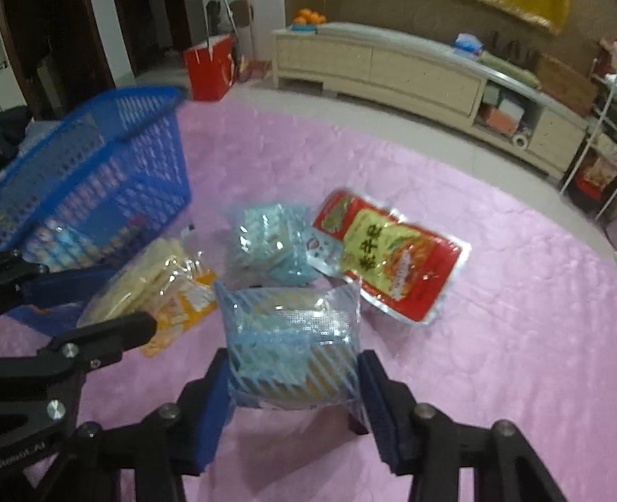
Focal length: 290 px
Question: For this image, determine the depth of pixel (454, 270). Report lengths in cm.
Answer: 19.5

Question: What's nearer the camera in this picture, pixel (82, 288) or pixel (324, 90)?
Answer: pixel (82, 288)

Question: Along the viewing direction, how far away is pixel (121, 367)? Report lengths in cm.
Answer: 18.1

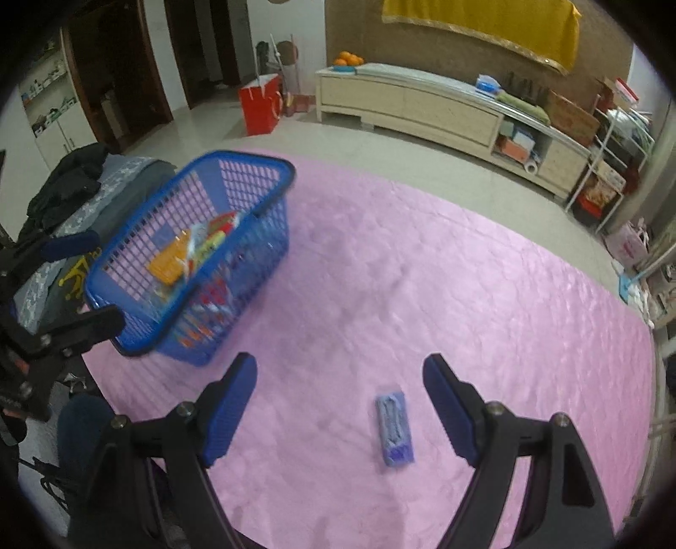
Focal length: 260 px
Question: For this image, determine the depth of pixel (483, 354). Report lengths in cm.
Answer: 26.7

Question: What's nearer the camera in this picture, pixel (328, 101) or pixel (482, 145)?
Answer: pixel (482, 145)

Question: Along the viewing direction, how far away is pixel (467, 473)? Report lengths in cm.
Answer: 19.7

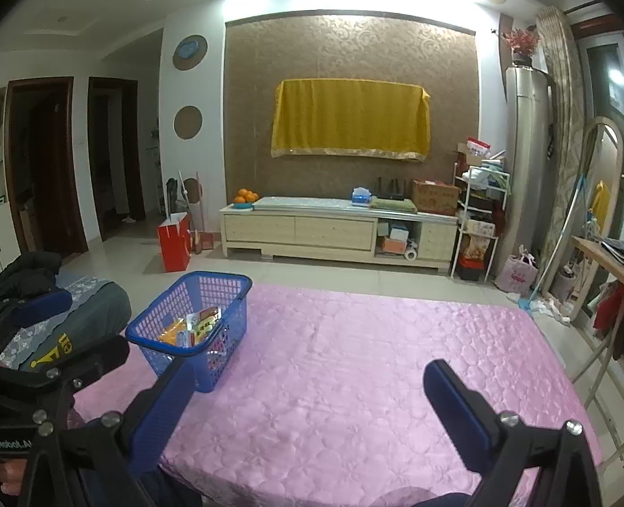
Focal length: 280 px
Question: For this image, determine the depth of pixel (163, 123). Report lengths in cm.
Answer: 196.9

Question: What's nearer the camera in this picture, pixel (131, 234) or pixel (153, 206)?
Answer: pixel (131, 234)

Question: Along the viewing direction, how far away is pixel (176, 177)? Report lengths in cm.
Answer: 211.9

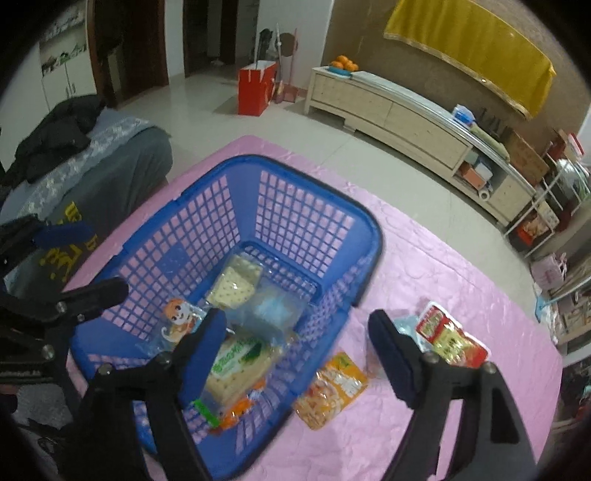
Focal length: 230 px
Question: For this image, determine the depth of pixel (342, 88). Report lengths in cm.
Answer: 111.7

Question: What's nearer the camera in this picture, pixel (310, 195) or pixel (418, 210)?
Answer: pixel (310, 195)

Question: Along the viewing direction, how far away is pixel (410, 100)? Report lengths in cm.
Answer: 95.2

